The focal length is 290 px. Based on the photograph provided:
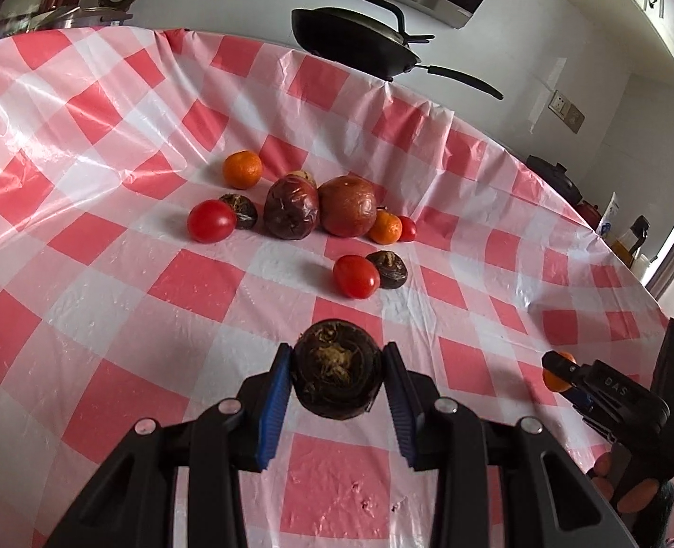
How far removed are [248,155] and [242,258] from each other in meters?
0.139

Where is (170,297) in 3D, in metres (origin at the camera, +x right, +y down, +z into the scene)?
(-0.108, 0.015, 0.167)

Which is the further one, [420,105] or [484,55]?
[484,55]

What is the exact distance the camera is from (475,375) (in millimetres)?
219

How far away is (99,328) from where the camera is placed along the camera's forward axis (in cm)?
12.6

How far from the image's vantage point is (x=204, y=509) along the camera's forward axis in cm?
4.0

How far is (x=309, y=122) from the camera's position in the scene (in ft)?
1.017

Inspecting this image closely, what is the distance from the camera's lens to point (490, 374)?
0.227 metres

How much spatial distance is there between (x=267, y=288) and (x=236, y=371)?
0.075 meters

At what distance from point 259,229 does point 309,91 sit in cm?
17.6

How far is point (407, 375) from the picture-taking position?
92 millimetres

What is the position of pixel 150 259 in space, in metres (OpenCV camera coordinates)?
(-0.137, -0.011, 0.181)

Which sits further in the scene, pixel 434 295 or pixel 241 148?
pixel 241 148

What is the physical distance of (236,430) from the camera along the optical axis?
6.9 centimetres

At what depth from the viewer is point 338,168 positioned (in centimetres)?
34.5

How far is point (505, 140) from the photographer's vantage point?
79.1cm

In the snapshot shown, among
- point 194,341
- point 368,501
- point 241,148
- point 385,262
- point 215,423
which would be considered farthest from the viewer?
point 241,148

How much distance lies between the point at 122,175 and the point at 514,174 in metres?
0.464

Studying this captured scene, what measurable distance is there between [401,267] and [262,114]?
240 mm

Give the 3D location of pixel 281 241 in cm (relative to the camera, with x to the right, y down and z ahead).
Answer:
(-5.1, -3.0, 26.1)

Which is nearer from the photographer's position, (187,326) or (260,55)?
(187,326)

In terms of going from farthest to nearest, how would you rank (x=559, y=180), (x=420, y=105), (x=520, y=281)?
(x=559, y=180)
(x=520, y=281)
(x=420, y=105)

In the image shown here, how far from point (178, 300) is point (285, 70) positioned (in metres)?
0.275
